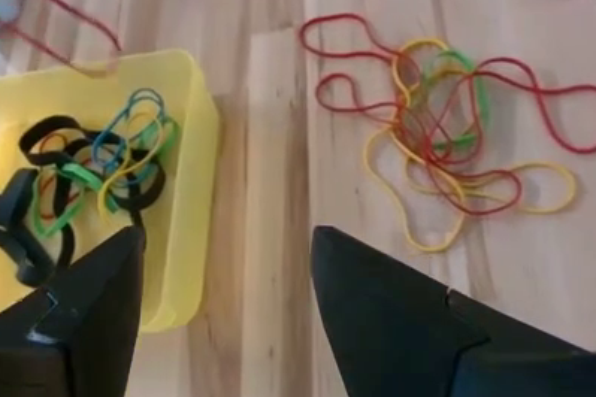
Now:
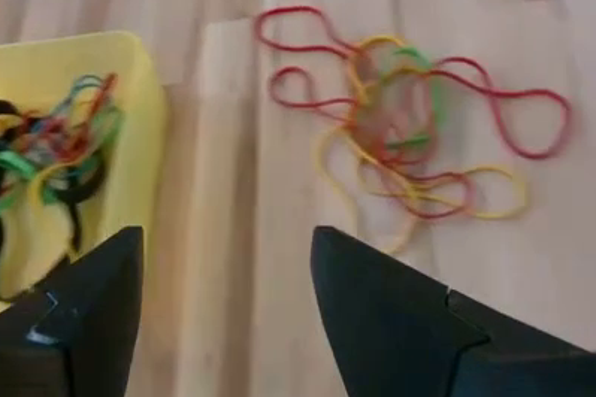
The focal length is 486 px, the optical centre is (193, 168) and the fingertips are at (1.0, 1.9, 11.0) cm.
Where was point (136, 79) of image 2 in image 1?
[192, 95]
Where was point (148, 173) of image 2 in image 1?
[204, 180]
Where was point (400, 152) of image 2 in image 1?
[447, 152]
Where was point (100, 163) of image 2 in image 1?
[159, 171]
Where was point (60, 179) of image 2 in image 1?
[121, 188]
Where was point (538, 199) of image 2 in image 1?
[588, 193]
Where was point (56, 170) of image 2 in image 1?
[116, 179]
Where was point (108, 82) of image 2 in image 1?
[161, 96]
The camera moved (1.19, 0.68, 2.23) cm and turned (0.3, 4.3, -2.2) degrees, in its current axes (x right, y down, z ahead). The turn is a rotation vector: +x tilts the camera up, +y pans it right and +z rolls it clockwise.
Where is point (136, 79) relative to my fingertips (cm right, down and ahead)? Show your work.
In image 1: (192, 95)
Lens distortion: small
Corrected for the turn = (192, 95) rotated by (-0.3, -4.3, 2.2) degrees = (158, 97)
Disparity in x = 158 - 136 = 22 px
Pixels from centre = 158 - 193 = -35 px
Depth = (focal length * move right - pixels from centre * move ahead) / disparity = (486 * 1.19 - (-35) * 2.23) / 22 = (578.34 - (-78.05)) / 22 = 656.39 / 22 = 29.8 cm
Right of the camera = (x - centre x) * depth / focal length = (136 - 193) * 29.8 / 486 = -3.5 cm
Down from the camera = (y - centre y) * depth / focal length = (79 - 168) * 29.8 / 486 = -5.5 cm
From the fingertips = (right, down, depth) - fingertips = (-3.5, -5.5, 29.8) - (1.0, 1.9, 11.0) = (-4.5, -7.4, 18.8) cm
Would the fingertips close on that exact spot? no
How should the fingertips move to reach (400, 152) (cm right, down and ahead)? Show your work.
In image 1: (447, 152)
Lens distortion: small
Corrected for the turn = (447, 152) rotated by (-0.3, -4.3, 2.2) degrees = (403, 164)
Disparity in y = 164 - 152 = 12 px
Pixels from centre = 164 - 168 = -4 px
Depth = (focal length * move down - pixels from centre * move ahead) / disparity = (486 * 0.68 - (-4) * 2.23) / 12 = (330.48 - (-8.92)) / 12 = 339.4 / 12 = 28.3 cm
Right of the camera = (x - centre x) * depth / focal length = (400 - 193) * 28.3 / 486 = 12.1 cm
Down from the camera = (y - centre y) * depth / focal length = (152 - 168) * 28.3 / 486 = -0.9 cm
From the fingertips = (right, down, depth) - fingertips = (12.1, -0.9, 28.3) - (1.0, 1.9, 11.0) = (11.1, -2.8, 17.3) cm
Would the fingertips close on that exact spot? no
